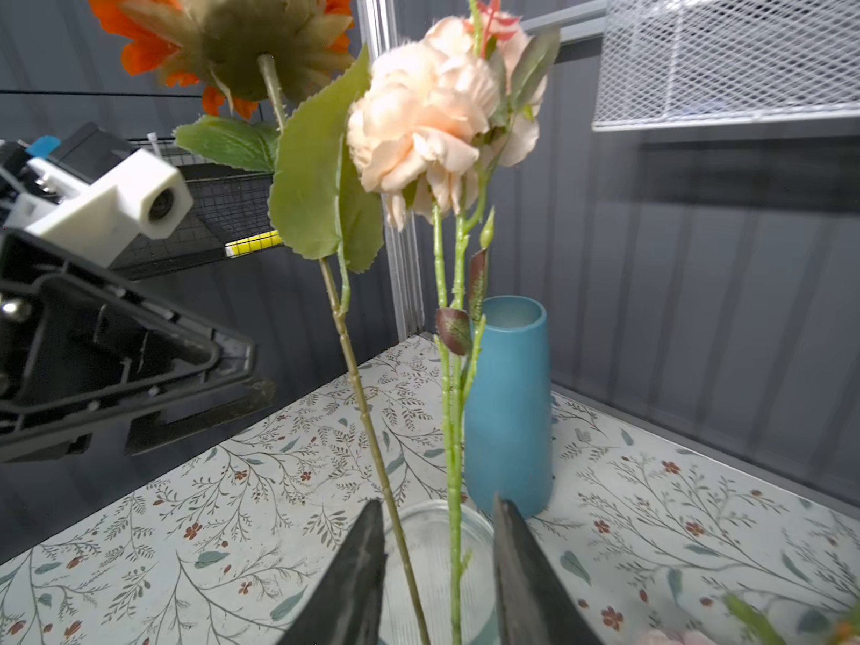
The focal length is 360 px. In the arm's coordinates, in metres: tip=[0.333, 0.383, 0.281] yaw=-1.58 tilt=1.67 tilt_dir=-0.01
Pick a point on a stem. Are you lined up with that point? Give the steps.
Stem: pixel (325, 267)
Going straight down, the gripper lands: below the image
Error right in the image: about -0.050 m
Error up in the image: about 0.096 m
Image right, in the arm's axes = (cos(yaw), sin(yaw)) = (cos(-1.58), sin(-1.58)) = (-0.009, -1.000)
Image up, in the arm's axes = (-sin(yaw), cos(yaw)) = (1.000, -0.009)
Move = error right * image right + error up * image up = -0.050 * (-0.009, -1.000) + 0.096 * (1.000, -0.009) = (0.096, 0.049) m
Target = tip + move = (0.333, 0.383) + (0.096, 0.049) = (0.429, 0.432) m
Distance to move = sqrt(0.096^2 + 0.049^2) = 0.108 m
Lined up (within 0.02 m)? 0.108 >= 0.02, so no
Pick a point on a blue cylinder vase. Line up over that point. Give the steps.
Blue cylinder vase: pixel (508, 464)
Going straight down, the gripper lands: below the image
Error right in the image: about 0.061 m
Error up in the image: about 0.211 m
Image right, in the arm's axes = (cos(yaw), sin(yaw)) = (cos(-1.58), sin(-1.58)) = (-0.009, -1.000)
Image up, in the arm's axes = (-sin(yaw), cos(yaw)) = (1.000, -0.009)
Move = error right * image right + error up * image up = 0.061 * (-0.009, -1.000) + 0.211 * (1.000, -0.009) = (0.210, -0.063) m
Target = tip + move = (0.333, 0.383) + (0.210, -0.063) = (0.543, 0.320) m
Distance to move = sqrt(0.210^2 + (-0.063)^2) = 0.219 m
Already lined up (within 0.02 m)? 0.219 >= 0.02, so no
